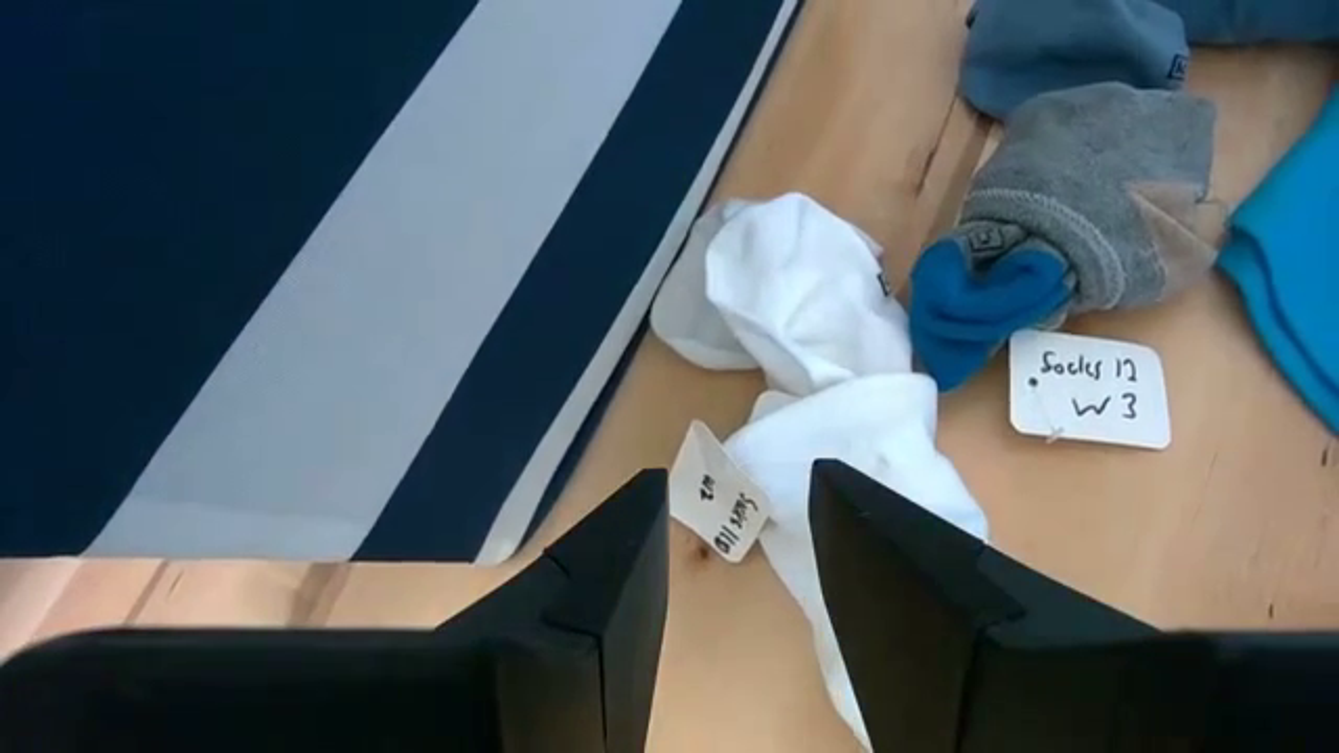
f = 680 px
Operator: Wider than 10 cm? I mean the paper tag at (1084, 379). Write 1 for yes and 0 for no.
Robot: 0
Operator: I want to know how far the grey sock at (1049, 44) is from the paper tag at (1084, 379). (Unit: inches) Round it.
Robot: 5 in
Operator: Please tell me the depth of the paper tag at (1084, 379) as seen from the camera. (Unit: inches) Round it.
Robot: 9 in
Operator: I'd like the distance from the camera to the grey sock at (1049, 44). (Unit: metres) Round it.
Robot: 0.25 m
